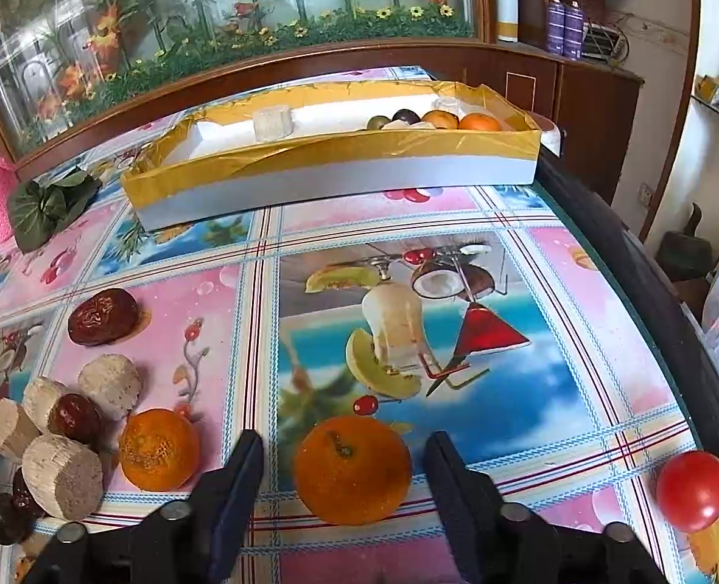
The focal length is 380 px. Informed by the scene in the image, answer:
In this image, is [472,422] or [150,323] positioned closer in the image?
[472,422]

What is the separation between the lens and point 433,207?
0.752 feet

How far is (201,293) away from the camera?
7.52 inches

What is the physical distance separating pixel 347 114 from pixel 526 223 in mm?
227

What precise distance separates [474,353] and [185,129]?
34.9cm

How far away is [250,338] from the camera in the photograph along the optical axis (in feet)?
0.55

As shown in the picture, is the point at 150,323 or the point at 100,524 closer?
the point at 100,524

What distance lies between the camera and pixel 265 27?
0.96m

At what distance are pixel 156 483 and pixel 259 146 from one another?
18.6cm

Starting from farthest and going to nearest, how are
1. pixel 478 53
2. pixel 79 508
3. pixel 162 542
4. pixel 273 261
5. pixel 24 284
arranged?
1. pixel 478 53
2. pixel 24 284
3. pixel 273 261
4. pixel 79 508
5. pixel 162 542

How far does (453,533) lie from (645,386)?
0.381ft

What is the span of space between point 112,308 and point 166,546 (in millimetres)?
147

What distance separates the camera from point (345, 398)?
14.0cm

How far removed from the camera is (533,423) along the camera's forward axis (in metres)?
0.12

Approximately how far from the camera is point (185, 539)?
2.29 inches

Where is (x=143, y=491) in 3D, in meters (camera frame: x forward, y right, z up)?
(0.114, -0.085, -0.077)

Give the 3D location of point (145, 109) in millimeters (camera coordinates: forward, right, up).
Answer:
(977, -680, 628)

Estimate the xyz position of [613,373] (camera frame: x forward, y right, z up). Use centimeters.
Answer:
(13.4, 11.3, -3.2)

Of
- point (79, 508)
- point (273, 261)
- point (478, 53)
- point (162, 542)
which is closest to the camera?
point (162, 542)

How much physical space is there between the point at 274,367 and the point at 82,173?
0.36 meters

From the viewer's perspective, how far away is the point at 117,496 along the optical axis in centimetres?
11.2

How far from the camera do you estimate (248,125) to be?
35.9 cm

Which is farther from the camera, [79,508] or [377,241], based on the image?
[377,241]
